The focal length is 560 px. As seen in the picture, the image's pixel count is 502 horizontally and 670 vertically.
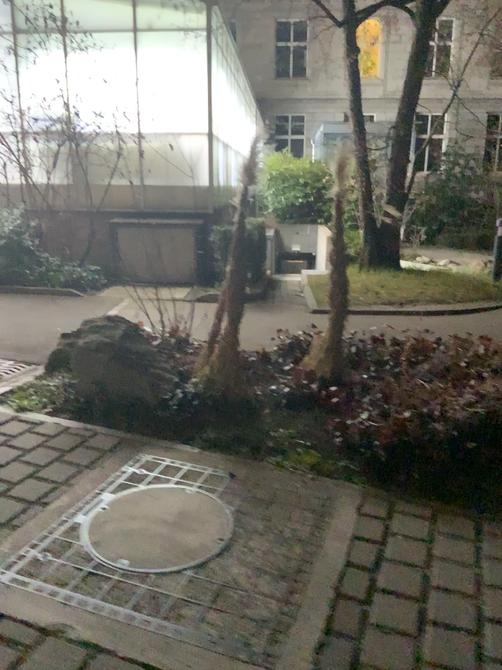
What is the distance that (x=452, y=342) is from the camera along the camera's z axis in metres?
4.55

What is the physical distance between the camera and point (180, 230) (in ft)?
15.3

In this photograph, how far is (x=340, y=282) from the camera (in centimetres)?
407

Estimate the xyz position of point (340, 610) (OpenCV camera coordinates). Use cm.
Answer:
(33, 104, 206)

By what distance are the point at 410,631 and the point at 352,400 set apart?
5.46ft

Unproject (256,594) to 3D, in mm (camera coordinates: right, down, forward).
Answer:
(24, 1009, 2111)

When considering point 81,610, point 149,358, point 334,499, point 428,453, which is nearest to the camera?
point 81,610

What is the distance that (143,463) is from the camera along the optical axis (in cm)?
307

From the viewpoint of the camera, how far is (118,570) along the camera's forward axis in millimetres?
2197

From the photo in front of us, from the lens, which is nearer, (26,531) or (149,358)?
(26,531)

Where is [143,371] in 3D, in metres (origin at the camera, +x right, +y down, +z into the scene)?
(-0.72, 0.30, 3.77)

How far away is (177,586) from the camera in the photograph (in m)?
2.13

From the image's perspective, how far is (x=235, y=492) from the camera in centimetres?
283

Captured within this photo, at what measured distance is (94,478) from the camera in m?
2.87

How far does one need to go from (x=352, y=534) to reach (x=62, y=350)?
286 centimetres

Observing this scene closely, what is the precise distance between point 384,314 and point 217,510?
2767 mm

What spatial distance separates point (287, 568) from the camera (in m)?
2.27

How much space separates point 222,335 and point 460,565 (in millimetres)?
1967

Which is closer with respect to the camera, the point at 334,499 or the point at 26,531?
the point at 26,531

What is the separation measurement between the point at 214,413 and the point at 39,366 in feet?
5.55

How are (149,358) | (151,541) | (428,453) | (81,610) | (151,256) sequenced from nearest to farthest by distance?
(81,610), (151,541), (428,453), (149,358), (151,256)

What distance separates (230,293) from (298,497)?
1.40 m

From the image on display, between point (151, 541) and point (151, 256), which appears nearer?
point (151, 541)
